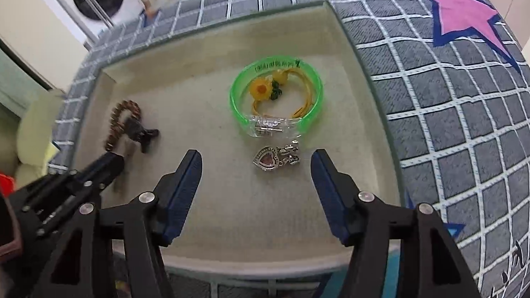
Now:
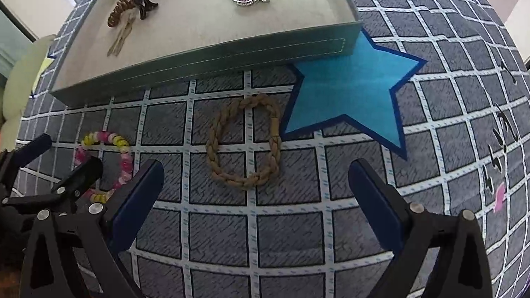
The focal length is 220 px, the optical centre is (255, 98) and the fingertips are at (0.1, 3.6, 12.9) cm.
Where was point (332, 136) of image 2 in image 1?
out of view
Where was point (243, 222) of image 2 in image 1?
out of view
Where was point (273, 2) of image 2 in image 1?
[305, 162]
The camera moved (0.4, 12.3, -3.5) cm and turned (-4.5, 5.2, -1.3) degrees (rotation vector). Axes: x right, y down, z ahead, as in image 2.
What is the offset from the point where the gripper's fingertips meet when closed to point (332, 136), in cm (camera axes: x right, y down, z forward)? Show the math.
Match in image 1: out of view, so can't triangulate
Depth by eye ≈ 12.9 cm
Right of the camera ≈ 4.8 cm
Down from the camera ≈ 2.3 cm
From the fingertips = (right, down, depth) - fingertips = (4.8, 2.3, 12.9) - (0.1, 3.6, 12.9) = (4.7, -1.3, 0.0) cm
Between the fingers? maybe
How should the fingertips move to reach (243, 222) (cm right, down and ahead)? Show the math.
Match in image 1: out of view, so can't triangulate
Depth by eye ≈ 11.4 cm
Right of the camera ≈ -0.7 cm
Down from the camera ≈ 7.2 cm
From the fingertips = (right, down, depth) - fingertips = (-0.7, 7.2, 11.4) - (0.1, 3.6, 12.9) = (-0.8, 3.6, -1.5) cm
Between the fingers? no
